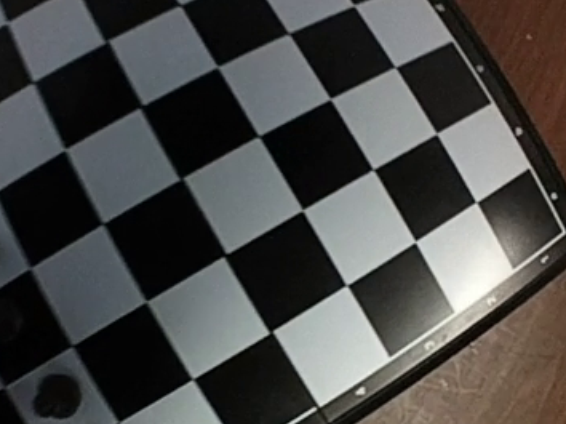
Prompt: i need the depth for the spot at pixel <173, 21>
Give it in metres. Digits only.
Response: 0.199

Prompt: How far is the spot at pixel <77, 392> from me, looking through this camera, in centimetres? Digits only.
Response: 17.1

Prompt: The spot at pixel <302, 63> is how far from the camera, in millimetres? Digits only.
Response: 204

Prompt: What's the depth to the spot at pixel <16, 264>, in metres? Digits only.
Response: 0.177

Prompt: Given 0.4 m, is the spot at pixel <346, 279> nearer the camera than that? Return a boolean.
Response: True

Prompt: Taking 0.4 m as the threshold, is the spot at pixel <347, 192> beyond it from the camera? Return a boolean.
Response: False

